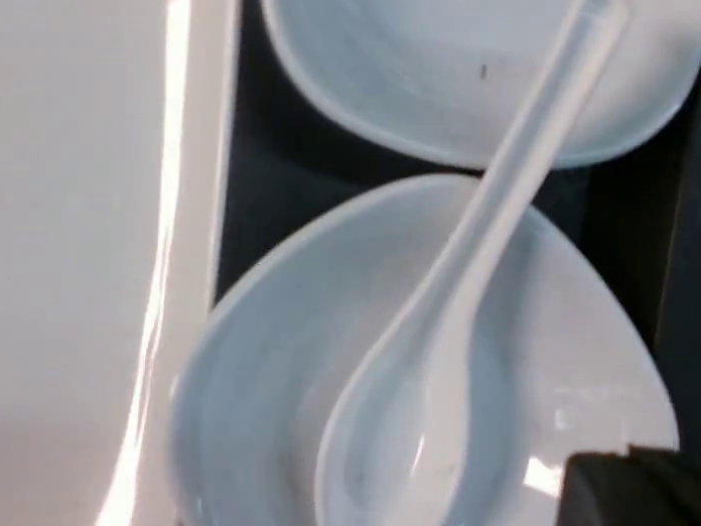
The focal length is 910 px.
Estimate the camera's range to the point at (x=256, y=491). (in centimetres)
25.5

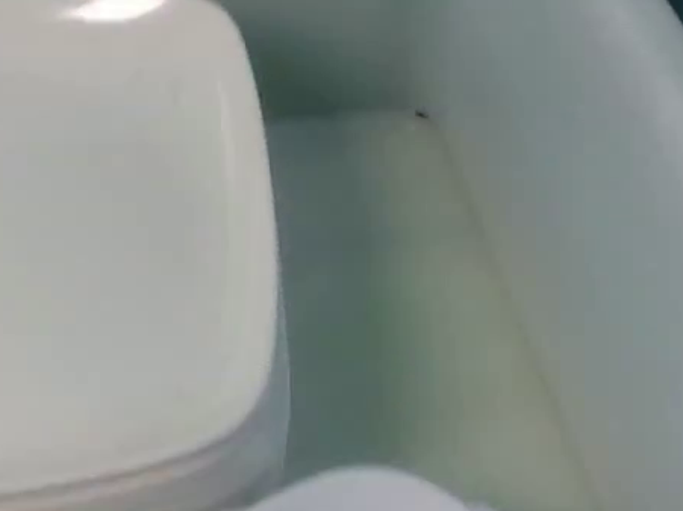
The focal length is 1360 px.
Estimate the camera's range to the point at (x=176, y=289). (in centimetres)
43.0

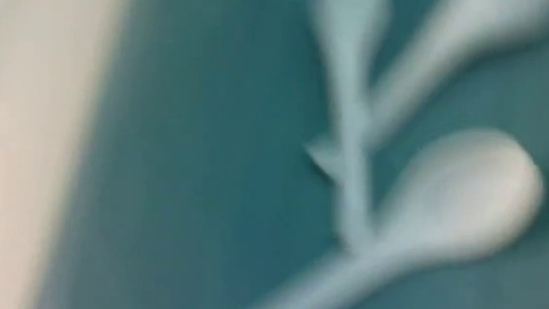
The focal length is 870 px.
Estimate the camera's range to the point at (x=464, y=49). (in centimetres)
40.7

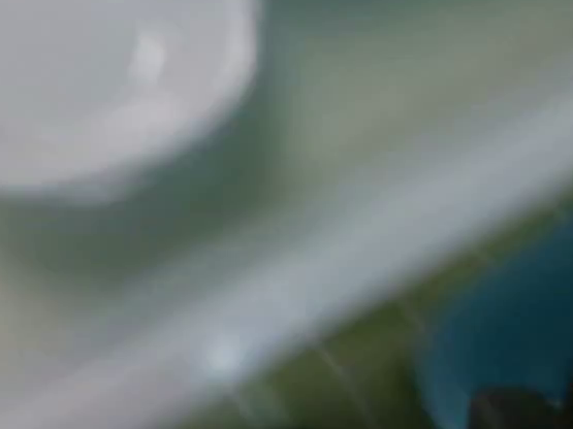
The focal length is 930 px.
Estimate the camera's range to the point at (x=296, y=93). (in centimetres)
37.6

